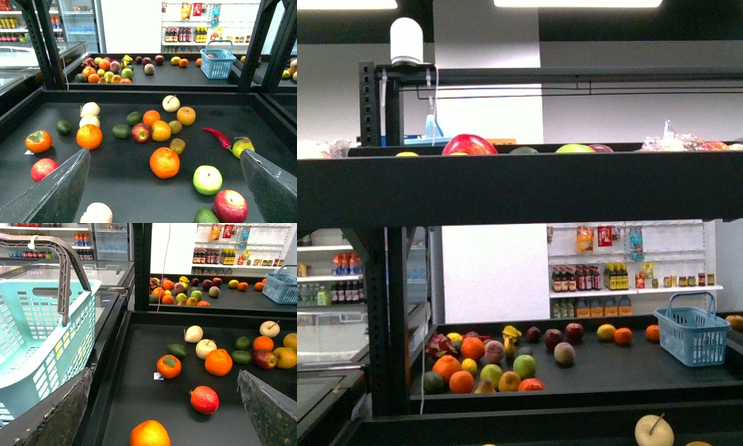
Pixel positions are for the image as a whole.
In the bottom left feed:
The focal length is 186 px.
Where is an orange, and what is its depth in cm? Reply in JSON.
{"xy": [149, 435], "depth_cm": 42.2}
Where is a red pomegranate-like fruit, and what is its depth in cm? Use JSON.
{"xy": [204, 399], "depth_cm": 52.6}
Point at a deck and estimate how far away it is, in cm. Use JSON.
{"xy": [139, 380], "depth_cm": 66.8}
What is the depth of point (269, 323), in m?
0.92
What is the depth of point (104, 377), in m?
0.56
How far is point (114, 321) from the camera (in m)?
0.72
